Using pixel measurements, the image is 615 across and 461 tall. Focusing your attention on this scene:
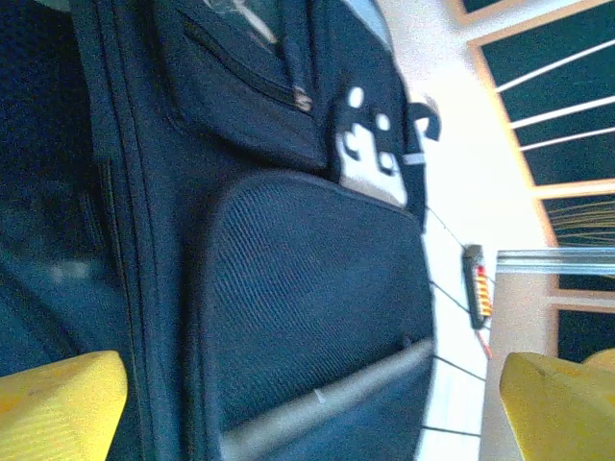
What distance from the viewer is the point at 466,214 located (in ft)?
2.25

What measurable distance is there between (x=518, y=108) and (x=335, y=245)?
0.41 meters

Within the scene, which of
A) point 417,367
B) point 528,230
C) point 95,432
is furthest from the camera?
point 528,230

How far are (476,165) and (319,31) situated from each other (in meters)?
0.44

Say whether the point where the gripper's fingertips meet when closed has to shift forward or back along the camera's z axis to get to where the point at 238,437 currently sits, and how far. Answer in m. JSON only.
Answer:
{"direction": "forward", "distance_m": 0.047}

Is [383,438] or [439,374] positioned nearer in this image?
[383,438]

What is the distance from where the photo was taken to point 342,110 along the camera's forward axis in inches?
10.43

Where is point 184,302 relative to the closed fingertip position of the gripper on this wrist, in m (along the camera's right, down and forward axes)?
(-0.045, -0.009, 0.043)

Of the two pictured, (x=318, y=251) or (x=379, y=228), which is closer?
(x=318, y=251)

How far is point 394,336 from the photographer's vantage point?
25.1cm

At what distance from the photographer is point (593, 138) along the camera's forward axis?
494 millimetres

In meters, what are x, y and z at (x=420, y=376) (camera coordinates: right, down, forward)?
(0.082, 0.103, 0.269)

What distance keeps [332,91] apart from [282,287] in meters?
0.16

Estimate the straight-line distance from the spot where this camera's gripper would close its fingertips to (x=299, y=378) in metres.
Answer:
0.09

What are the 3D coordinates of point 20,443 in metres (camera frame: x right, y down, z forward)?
(-0.046, 0.034, 0.061)

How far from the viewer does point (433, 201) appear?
0.58m

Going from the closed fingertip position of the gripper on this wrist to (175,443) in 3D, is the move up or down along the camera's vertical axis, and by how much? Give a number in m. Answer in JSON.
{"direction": "down", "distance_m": 0.036}

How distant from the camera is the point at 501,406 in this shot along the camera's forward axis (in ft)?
2.45

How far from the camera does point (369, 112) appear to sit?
30.4 cm

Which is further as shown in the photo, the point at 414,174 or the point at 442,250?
the point at 442,250

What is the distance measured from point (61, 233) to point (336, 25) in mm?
233

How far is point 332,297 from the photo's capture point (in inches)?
7.70

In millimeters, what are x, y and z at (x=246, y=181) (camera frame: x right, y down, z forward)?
(-24, -21, 157)

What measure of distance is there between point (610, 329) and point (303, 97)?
80.3 cm

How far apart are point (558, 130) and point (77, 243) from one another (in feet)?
1.86

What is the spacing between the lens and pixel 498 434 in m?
0.73

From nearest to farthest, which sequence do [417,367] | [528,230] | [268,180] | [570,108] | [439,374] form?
[268,180] → [417,367] → [570,108] → [439,374] → [528,230]
